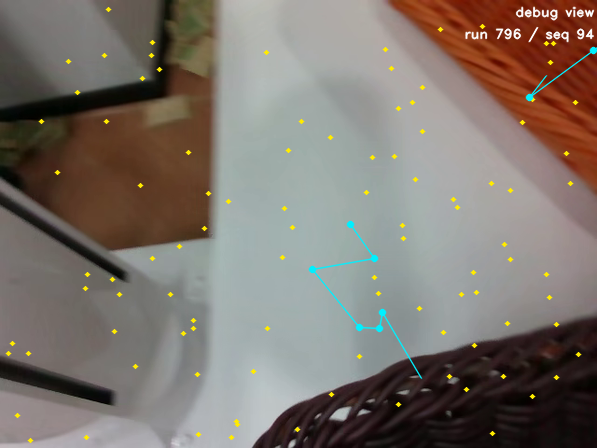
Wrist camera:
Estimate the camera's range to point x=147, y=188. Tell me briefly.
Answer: 101.4cm or so.
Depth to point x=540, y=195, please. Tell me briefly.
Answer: The camera is 28.6cm from point x=540, y=195.
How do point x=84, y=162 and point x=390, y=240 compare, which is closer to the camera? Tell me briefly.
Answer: The nearer one is point x=390, y=240.
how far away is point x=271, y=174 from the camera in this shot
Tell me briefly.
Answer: 33.5cm from the camera.
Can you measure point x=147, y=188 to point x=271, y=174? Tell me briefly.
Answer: Estimated: 72.9cm.
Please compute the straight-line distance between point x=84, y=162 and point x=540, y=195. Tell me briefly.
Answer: roughly 96.8cm
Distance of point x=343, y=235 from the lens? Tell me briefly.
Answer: It's 30.6cm away.
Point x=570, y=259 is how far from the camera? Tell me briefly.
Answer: I'd estimate 26.9cm.
